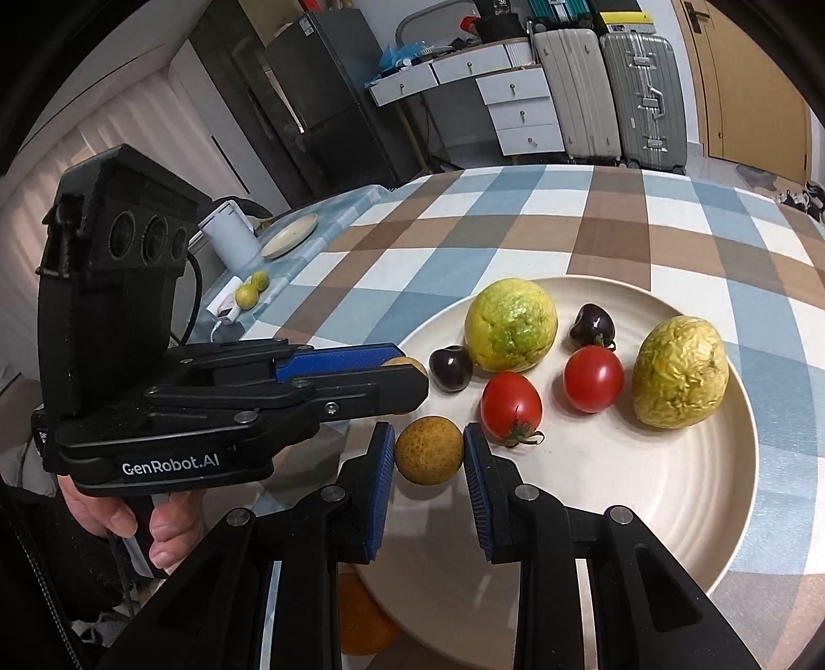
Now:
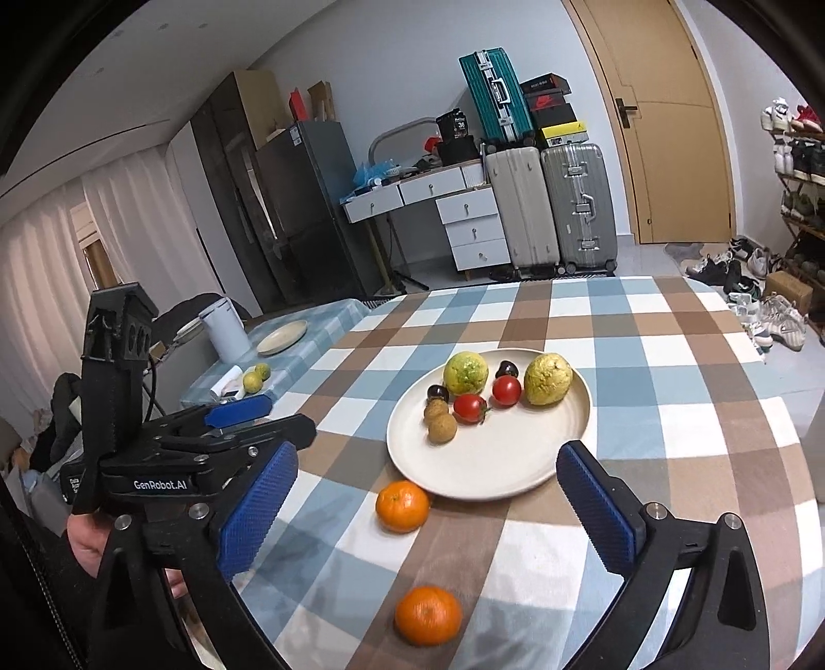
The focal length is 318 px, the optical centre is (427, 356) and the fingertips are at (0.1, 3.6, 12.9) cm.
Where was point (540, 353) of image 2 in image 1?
[657, 297]
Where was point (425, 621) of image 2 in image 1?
out of view
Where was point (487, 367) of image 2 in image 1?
[555, 316]
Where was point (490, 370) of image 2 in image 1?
[559, 323]
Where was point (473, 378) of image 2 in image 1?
[525, 345]
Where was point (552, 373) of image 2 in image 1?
[704, 379]
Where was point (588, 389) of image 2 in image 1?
[752, 417]
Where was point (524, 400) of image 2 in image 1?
[625, 405]
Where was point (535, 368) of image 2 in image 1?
[671, 358]
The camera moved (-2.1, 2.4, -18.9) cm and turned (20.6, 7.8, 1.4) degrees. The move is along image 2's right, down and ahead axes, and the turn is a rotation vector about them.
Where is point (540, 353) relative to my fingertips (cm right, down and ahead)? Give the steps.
Same point in image 1: (657, 297)
Lens distortion: too large to triangulate
Estimated depth: about 34.8 cm
Right of the camera: about 13.0 cm
Down from the camera: about -0.4 cm
From the fingertips = (right, down, depth) - fingertips = (13.0, -0.4, 34.8) - (0.1, 3.6, 12.9) = (12.9, -4.0, 21.9) cm
Between the fingers? no
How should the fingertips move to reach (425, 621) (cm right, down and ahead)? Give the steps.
Same point in image 1: out of view, so can't triangulate
Estimated depth: about 14.0 cm
Right of the camera: about -0.1 cm
Down from the camera: about 15.8 cm
From the fingertips = (right, down, depth) - fingertips = (-0.1, 15.8, 14.0) - (0.1, 3.6, 12.9) = (-0.2, 12.2, 1.1) cm
Between the fingers? no
